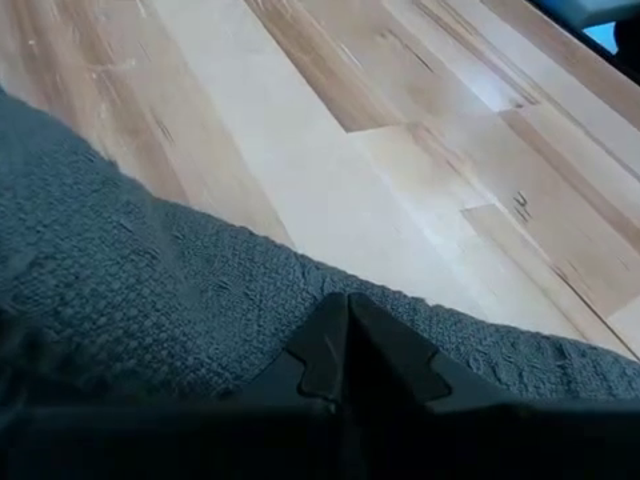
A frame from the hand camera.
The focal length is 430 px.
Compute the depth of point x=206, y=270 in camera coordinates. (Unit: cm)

10.6cm

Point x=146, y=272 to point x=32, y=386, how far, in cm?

3.3cm

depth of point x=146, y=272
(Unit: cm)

10.1cm

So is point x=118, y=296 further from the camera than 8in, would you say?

no

